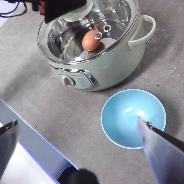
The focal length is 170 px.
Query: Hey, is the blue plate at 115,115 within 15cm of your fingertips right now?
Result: No
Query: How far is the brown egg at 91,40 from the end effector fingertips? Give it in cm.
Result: 33.5cm
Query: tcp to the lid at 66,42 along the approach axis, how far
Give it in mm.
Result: 400mm
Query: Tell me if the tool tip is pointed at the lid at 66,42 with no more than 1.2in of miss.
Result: No
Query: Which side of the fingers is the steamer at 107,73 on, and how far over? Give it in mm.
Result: Right by 60mm
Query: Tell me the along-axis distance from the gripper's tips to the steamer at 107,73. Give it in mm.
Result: 242mm
